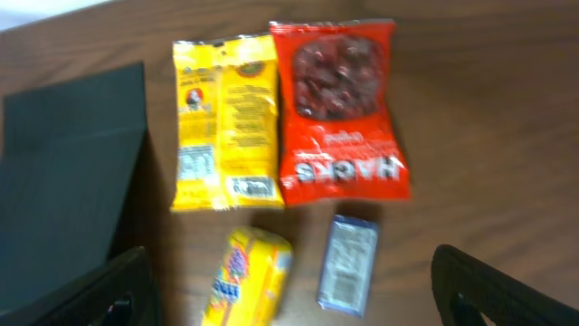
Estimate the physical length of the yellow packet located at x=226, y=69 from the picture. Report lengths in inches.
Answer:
6.6
